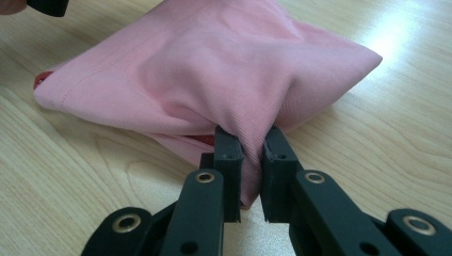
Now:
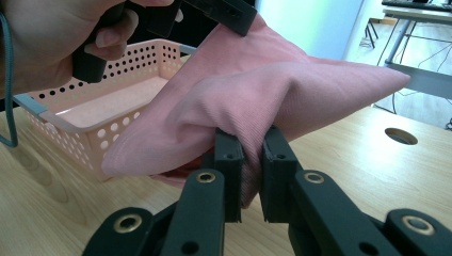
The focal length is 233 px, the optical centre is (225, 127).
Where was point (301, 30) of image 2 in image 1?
out of view
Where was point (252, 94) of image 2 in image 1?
moved
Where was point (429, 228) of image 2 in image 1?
on the gripper
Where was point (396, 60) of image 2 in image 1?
out of view
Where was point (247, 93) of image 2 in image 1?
moved
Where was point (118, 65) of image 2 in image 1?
out of view
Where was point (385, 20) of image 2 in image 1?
out of view
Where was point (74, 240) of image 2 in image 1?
out of view
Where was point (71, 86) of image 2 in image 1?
out of view
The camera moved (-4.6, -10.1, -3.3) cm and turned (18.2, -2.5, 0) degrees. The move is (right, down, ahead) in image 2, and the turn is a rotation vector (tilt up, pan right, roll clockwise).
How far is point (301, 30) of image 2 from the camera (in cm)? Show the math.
Same point in image 1: out of view, so can't triangulate
Depth by eye ≈ 168.5 cm
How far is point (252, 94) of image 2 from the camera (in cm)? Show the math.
Same point in image 1: it moved, so can't triangulate
Depth by eye ≈ 9.5 cm
